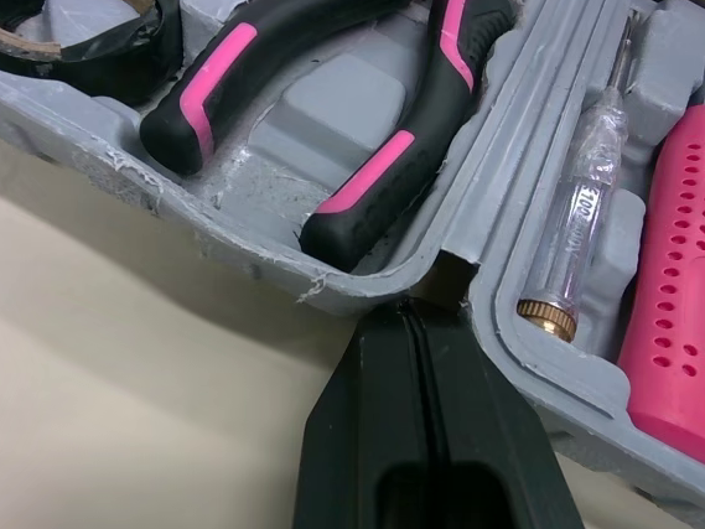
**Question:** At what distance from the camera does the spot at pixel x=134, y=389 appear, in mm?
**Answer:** It's 84 millimeters away.

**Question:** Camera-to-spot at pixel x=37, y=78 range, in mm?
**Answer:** Approximately 93 millimeters.

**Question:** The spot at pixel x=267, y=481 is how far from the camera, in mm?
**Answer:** Its depth is about 82 millimeters.

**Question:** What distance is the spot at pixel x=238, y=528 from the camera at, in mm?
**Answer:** Close to 78 millimeters.

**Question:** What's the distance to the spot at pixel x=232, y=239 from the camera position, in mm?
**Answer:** Roughly 80 millimeters from the viewpoint.

